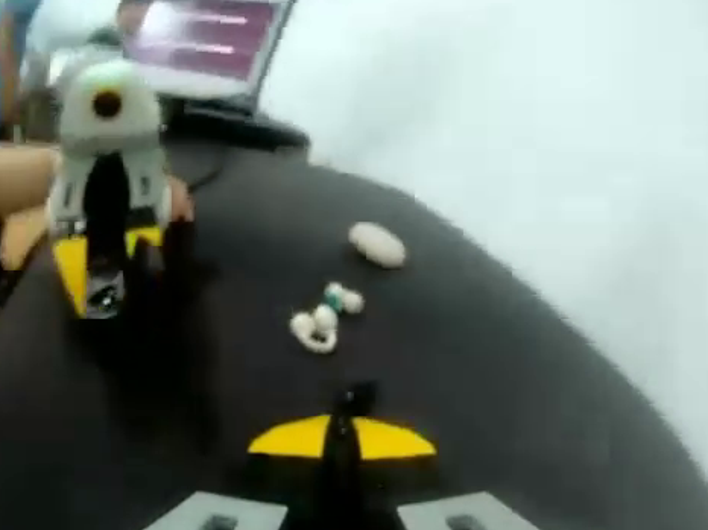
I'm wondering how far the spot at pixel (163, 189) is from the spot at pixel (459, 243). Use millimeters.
The distance separating the spot at pixel (459, 243) and the spot at pixel (163, 189) is roughly 501 millimeters.
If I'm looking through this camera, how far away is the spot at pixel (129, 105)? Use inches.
The spot at pixel (129, 105) appears at a camera distance of 5.9 inches.
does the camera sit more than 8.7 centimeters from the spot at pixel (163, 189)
Yes
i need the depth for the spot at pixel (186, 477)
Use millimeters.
Relative to the camera, the spot at pixel (186, 477) sits at a depth of 88 millimeters.
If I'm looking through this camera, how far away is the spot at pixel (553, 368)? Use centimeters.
The spot at pixel (553, 368) is at a depth of 27.7 centimeters.
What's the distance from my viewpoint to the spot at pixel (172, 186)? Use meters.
Looking through the camera, the spot at pixel (172, 186) is about 0.228 meters away.
